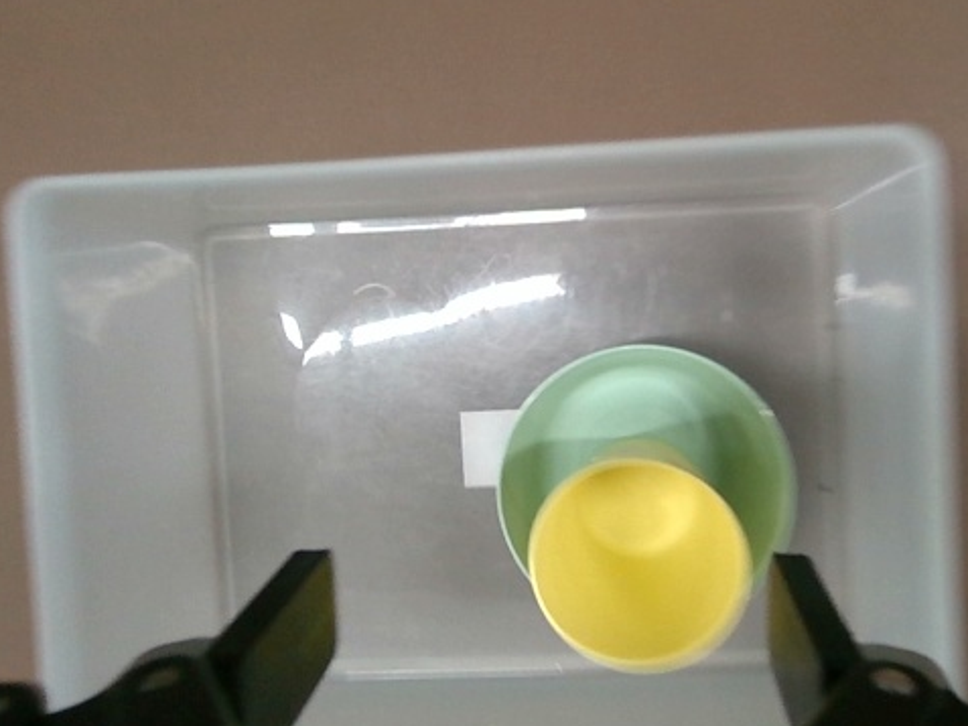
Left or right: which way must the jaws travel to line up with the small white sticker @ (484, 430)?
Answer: left
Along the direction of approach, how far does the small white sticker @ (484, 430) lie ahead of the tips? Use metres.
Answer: 0.20 m
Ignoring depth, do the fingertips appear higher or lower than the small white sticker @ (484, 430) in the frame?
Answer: lower
